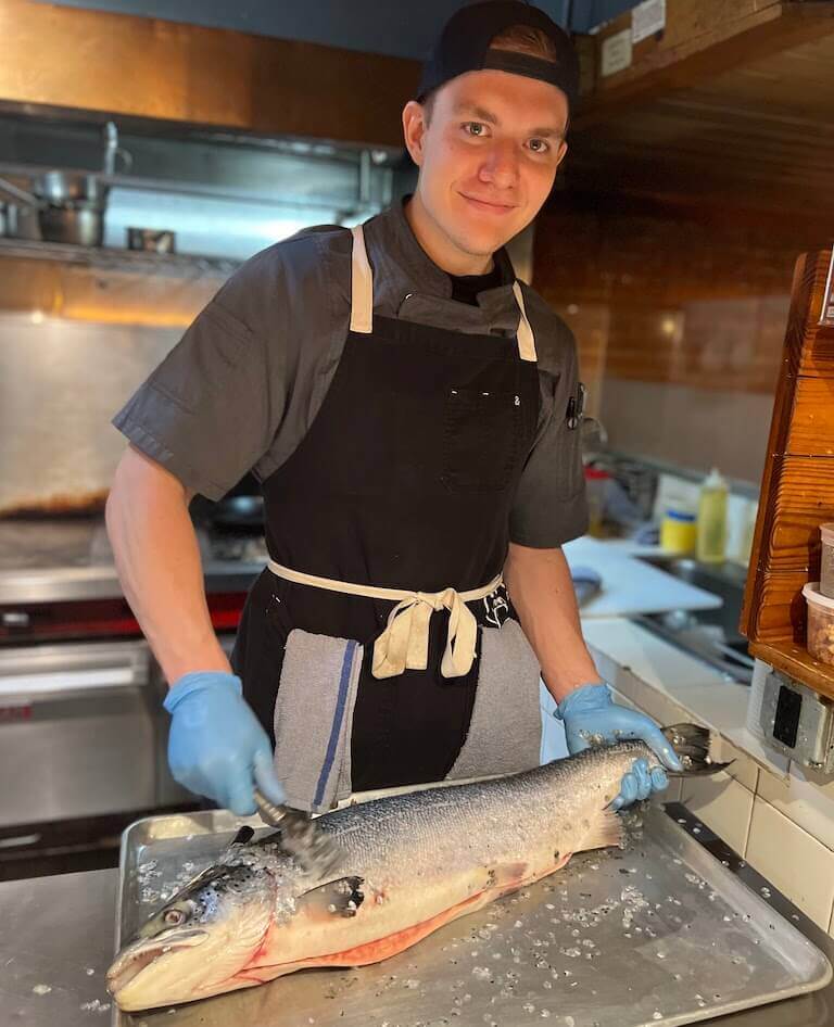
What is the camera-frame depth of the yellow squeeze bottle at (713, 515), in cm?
276.6
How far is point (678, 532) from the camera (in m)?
2.875
